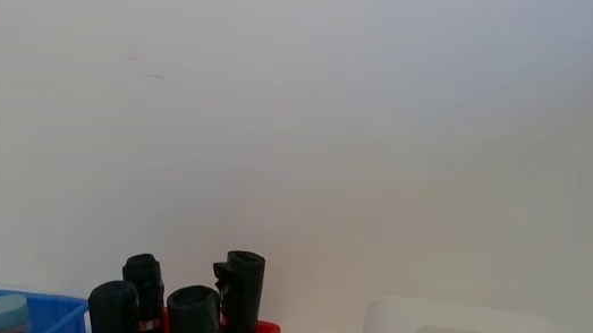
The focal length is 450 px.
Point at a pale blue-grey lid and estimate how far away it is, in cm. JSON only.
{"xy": [5, 310], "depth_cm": 51.8}
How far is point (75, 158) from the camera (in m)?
0.642
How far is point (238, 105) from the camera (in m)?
0.547
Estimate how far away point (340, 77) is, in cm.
49.9
